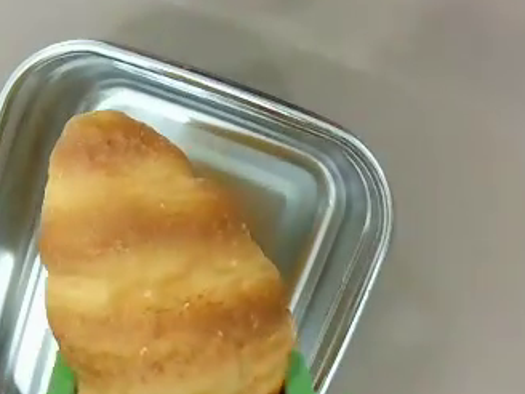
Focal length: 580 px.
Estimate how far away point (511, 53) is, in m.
0.198
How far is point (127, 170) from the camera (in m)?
0.118
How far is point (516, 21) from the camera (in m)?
0.196
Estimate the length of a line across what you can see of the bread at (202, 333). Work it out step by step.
Physical size ~ 5.0 cm
Opposite edges: (62, 356), (291, 320)
Size in pixels = sqrt((291 - 62)**2 + (356 - 320)**2) = 232 px
